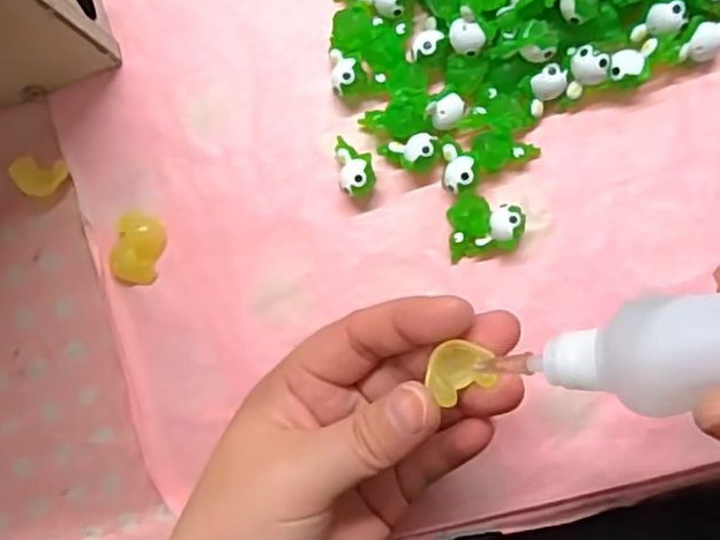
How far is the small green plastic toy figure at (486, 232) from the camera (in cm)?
28.5
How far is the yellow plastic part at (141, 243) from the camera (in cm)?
30.9
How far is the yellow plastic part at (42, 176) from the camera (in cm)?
31.2
